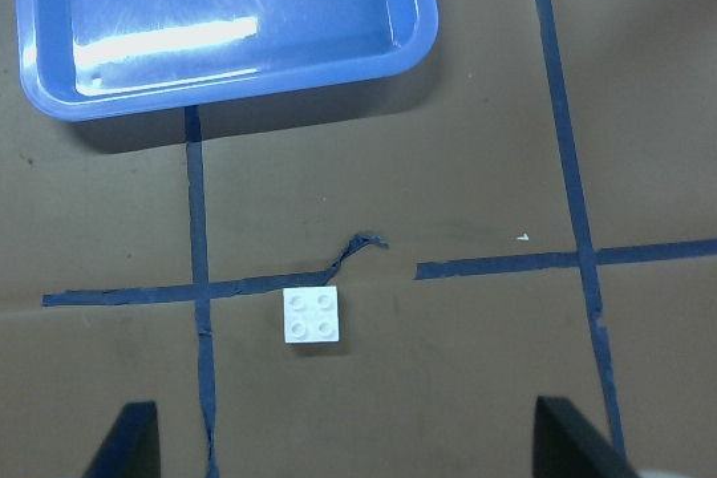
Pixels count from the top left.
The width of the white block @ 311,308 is three centimetres.
